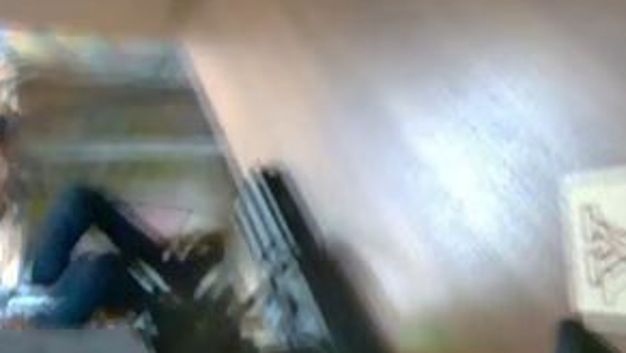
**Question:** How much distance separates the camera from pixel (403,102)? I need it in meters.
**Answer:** ~0.45m

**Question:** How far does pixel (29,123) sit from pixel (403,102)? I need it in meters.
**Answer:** ~1.87m

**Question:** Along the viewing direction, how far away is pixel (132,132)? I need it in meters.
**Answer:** ~2.23m

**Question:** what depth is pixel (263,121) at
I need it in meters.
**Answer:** ~0.63m

